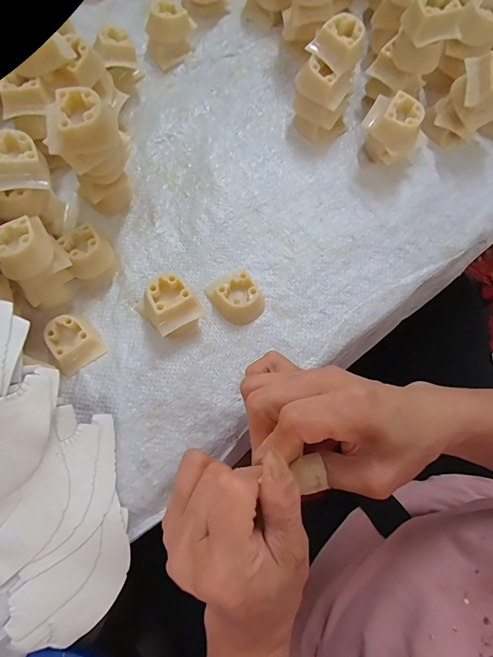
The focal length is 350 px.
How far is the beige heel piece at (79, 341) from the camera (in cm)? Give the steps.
Edge pixels: (55, 317), (86, 365)
Physical size ≈ 4.5 cm
Apparent size = √((86 − 55)² + (365 − 317)²) = 57 px
Distance = focal length × physical size / apparent size = 350 × 4.5 / 57 = 27.6 cm
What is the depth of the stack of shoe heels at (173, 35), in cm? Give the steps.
Edge pixels: (164, 0), (164, 71)
Physical size ≈ 7.1 cm
Apparent size = 71 − 0 = 71 px
Distance = focal length × physical size / apparent size = 350 × 7.1 / 71 = 35.0 cm
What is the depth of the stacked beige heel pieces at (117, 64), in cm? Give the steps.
Edge pixels: (103, 28), (135, 85)
Physical size ≈ 6.1 cm
Apparent size = √((135 − 103)² + (85 − 28)²) = 65 px
Distance = focal length × physical size / apparent size = 350 × 6.1 / 65 = 32.8 cm
